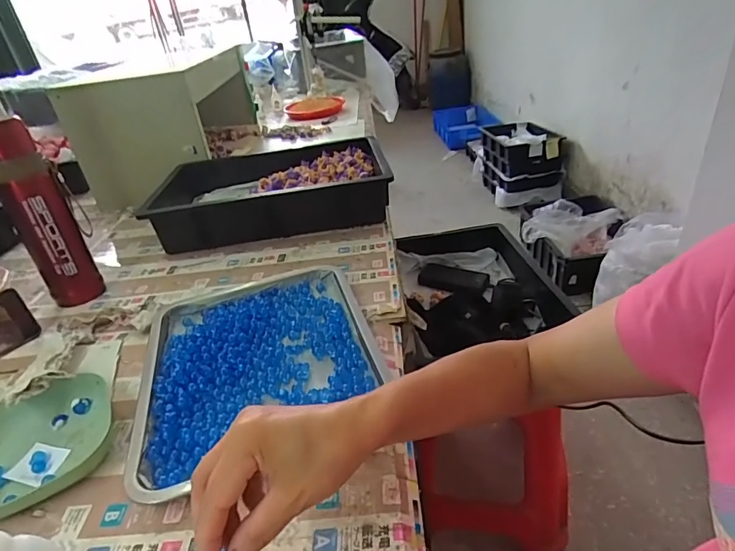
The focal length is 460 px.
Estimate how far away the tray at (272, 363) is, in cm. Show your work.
Endpoints: (125, 486), (376, 343)
Physical span ~ 34.1 cm
Apparent span = sqrt((376 - 125)**2 + (486 - 343)**2) = 289 px
Depth = focal length * physical span / apparent span = 460 * 34.1 / 289 = 54.3 cm
